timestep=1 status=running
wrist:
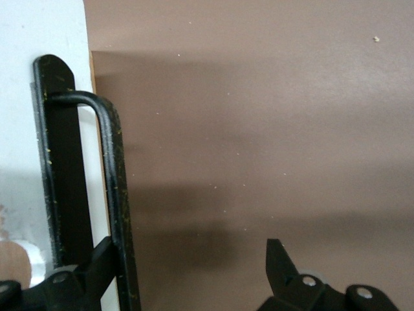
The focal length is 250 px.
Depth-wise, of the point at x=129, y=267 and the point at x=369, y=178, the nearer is the point at x=129, y=267.
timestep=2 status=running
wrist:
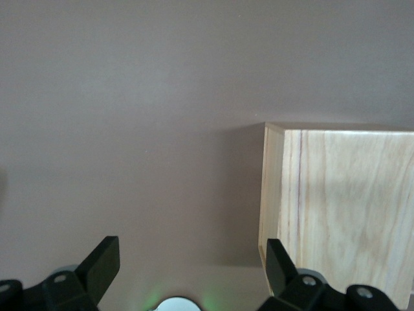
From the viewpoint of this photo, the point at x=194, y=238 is 708 mm away.
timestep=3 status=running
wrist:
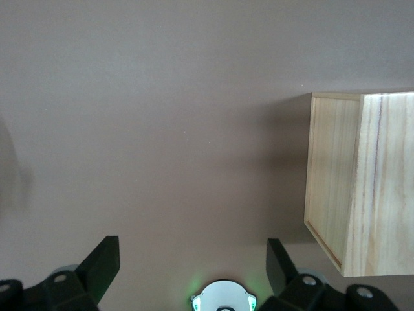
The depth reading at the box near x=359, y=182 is 430 mm.
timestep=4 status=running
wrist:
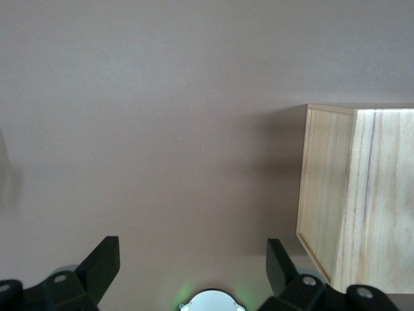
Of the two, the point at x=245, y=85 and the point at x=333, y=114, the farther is the point at x=245, y=85.
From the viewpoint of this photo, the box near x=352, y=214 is 430 mm away.
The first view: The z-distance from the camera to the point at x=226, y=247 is 288 mm.
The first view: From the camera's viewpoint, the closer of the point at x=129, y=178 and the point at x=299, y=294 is the point at x=299, y=294.
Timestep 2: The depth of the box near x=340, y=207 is 449 mm.
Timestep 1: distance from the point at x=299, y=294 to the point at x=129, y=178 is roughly 242 mm
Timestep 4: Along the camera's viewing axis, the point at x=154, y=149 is 624 mm out.
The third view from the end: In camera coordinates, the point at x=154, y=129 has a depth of 655 mm.
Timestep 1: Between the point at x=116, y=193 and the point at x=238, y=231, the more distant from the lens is the point at x=238, y=231.
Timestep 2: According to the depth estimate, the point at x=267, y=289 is 724 mm from the camera.
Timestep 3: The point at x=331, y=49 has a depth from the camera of 571 mm.
